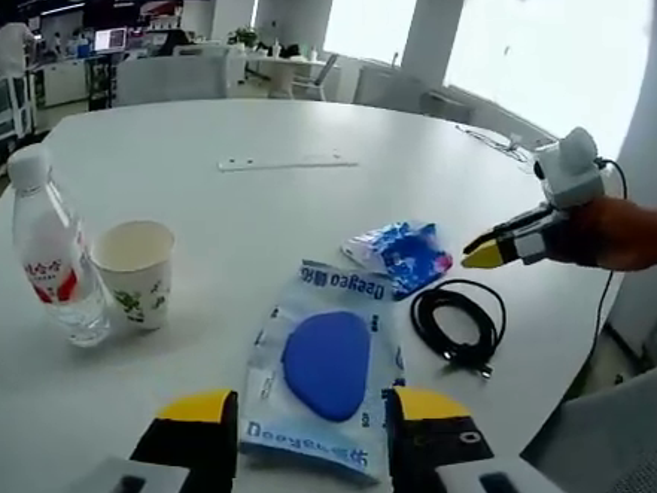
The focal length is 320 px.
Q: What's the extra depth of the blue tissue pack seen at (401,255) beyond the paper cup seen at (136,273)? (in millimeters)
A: The blue tissue pack seen at (401,255) is farther by 194 mm.
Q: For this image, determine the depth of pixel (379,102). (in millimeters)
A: Roughly 2210 mm.
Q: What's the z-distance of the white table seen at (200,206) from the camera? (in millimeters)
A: 415 mm.
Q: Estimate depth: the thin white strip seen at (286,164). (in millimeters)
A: I'd say 583 mm.
